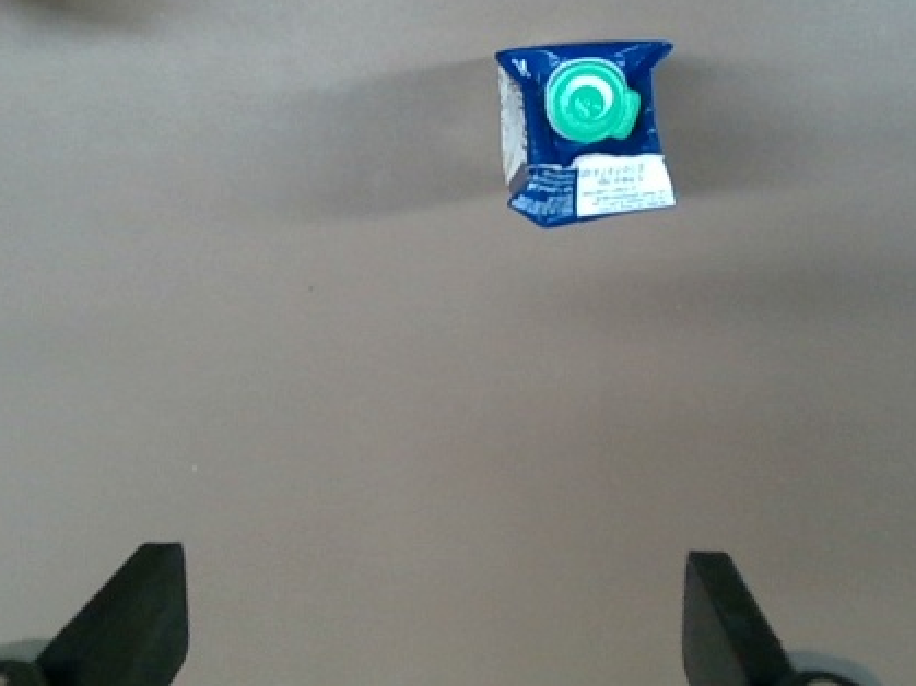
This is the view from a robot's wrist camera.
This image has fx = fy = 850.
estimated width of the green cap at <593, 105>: 3.5 centimetres.
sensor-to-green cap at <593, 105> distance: 34.1 centimetres.
